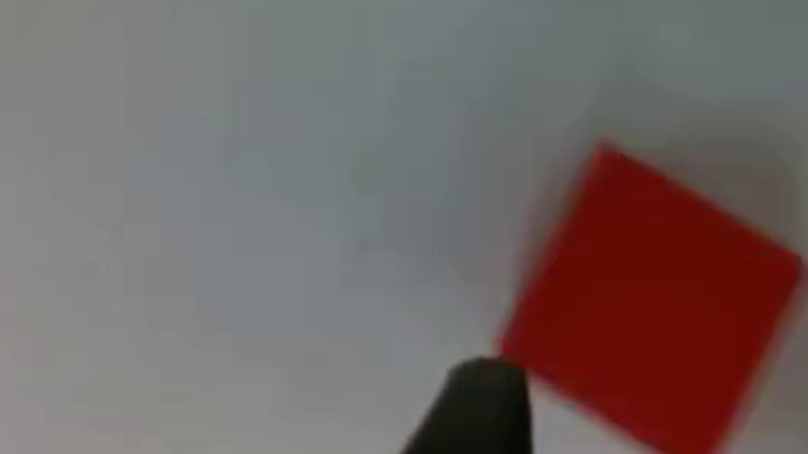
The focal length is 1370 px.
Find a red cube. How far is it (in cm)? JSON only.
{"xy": [655, 301], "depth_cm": 27.6}
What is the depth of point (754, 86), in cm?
33.3
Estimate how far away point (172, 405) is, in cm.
32.4
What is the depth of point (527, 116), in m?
0.334
